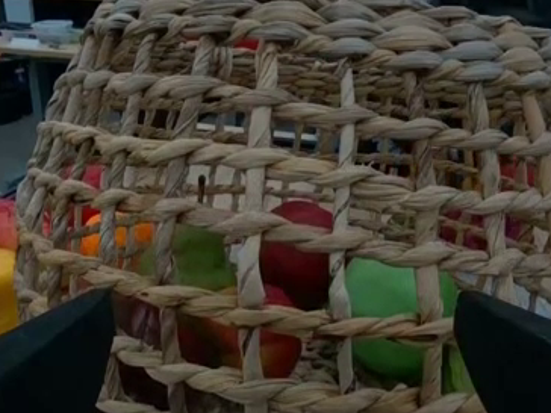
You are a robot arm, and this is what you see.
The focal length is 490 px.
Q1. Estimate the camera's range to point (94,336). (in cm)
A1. ~9.1 cm

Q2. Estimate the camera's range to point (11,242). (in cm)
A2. ~38.3 cm

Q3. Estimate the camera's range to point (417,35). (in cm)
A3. ~14.1 cm

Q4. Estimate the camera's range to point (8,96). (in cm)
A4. ~369.4 cm

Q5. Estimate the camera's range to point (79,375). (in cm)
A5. ~8.4 cm

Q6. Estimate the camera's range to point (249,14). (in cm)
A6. ~14.0 cm

